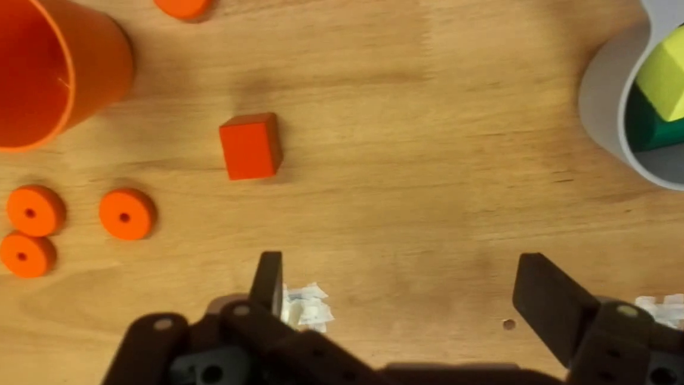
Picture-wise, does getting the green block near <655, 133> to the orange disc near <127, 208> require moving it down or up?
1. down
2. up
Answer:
1
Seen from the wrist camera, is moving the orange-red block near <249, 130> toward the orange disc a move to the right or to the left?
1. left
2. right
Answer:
1
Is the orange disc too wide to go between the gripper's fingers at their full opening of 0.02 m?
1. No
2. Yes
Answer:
2
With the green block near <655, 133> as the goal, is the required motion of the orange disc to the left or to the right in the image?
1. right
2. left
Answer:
1
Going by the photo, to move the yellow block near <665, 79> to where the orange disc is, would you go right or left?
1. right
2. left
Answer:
2
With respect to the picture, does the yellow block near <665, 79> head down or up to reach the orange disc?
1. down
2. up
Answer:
1
